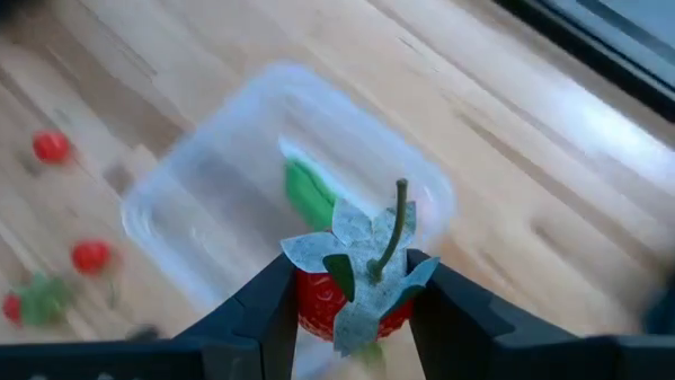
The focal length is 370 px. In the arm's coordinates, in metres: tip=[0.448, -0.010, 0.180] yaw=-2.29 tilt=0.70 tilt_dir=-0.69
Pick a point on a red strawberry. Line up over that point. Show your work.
Red strawberry: at (342, 286)
Spot straight below the gripper: (357, 266)
Error right in the image: about -0.005 m
Error up in the image: about -0.008 m
Image right, in the arm's axes = (cos(yaw), sin(yaw)) = (cos(-2.29), sin(-2.29)) = (-0.659, -0.752)
Image up, in the arm's axes = (-sin(yaw), cos(yaw)) = (0.752, -0.659)
Move = error right * image right + error up * image up = -0.005 * (-0.659, -0.752) + (-0.008) * (0.752, -0.659) = (-0.003, 0.009) m
Goal = tip + move = (0.448, -0.010) + (-0.003, 0.009) = (0.445, -0.001) m
Distance to move = sqrt((-0.003)^2 + 0.009^2) = 0.009 m
Lined up to begin with (within 0.02 m)? 0.009 < 0.02, so yes
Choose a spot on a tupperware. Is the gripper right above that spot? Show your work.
Tupperware: at (213, 193)
Spot straight below the gripper: (357, 266)
Error right in the image: about -0.108 m
Error up in the image: about 0.093 m
Image right, in the arm's axes = (cos(yaw), sin(yaw)) = (cos(-2.29), sin(-2.29)) = (-0.659, -0.752)
Image up, in the arm's axes = (-sin(yaw), cos(yaw)) = (0.752, -0.659)
Move = error right * image right + error up * image up = -0.108 * (-0.659, -0.752) + 0.093 * (0.752, -0.659) = (0.141, 0.020) m
Goal = tip + move = (0.448, -0.010) + (0.141, 0.020) = (0.589, 0.010) m
Distance to move = sqrt(0.141^2 + 0.020^2) = 0.142 m
Lined up (within 0.02 m)? 0.142 >= 0.02, so no
